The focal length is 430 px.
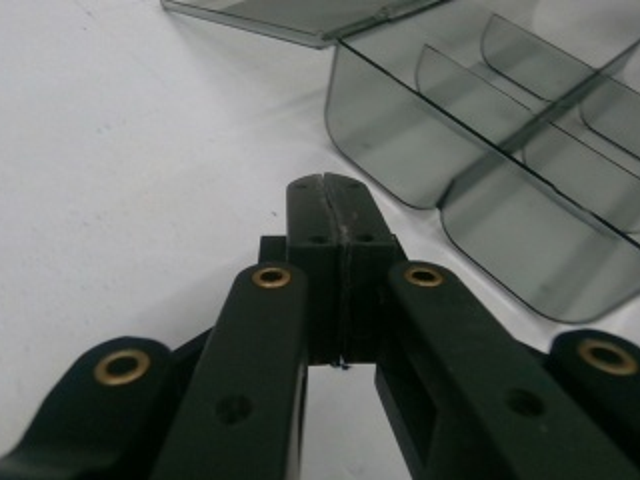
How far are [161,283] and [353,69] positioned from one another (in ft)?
0.321

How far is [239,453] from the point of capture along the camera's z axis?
0.149 ft

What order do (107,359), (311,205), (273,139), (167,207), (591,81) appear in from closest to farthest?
(107,359), (311,205), (167,207), (273,139), (591,81)

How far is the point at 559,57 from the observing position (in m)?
0.264

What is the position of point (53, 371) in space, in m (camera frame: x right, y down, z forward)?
(-0.072, 0.035, 0.112)

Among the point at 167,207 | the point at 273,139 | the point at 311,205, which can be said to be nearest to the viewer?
the point at 311,205

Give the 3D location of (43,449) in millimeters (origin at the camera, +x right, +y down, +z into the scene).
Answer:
(-31, 24, 47)

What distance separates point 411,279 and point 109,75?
0.173 meters

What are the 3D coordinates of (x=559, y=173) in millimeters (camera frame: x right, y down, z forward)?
(107, -30, 198)

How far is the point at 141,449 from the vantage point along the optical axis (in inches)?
2.00

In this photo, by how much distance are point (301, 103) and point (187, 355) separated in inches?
6.07

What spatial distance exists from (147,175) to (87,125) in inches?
1.44

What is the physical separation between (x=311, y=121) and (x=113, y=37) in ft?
0.349

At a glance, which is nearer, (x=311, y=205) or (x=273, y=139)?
(x=311, y=205)

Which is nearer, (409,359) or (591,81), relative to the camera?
(409,359)

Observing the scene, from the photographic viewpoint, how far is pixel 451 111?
0.213m

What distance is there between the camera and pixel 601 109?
0.236 m

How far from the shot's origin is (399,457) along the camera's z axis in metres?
0.116

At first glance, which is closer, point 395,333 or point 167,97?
point 395,333

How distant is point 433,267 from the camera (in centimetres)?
8.3

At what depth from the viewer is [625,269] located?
120 millimetres

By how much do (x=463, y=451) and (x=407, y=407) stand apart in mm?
22

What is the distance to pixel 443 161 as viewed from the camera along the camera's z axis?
14.9 centimetres
